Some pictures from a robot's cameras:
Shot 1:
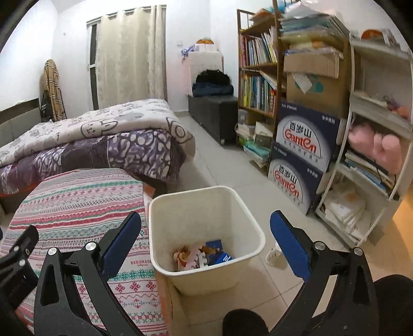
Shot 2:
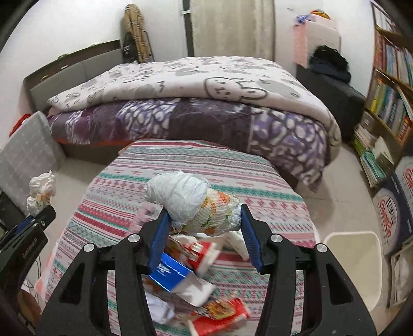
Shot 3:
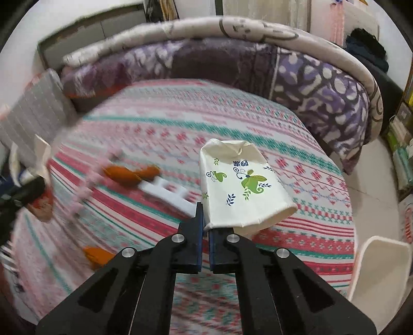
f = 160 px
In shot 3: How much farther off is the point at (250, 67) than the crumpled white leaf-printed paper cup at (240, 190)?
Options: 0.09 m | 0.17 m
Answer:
0.17 m
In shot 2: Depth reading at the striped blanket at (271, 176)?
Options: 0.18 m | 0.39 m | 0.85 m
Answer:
0.39 m
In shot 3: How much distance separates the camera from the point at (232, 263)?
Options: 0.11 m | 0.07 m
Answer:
0.07 m
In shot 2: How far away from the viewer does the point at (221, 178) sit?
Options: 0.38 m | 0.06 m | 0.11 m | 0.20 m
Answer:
0.38 m
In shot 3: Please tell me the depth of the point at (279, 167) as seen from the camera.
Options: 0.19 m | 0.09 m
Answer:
0.19 m
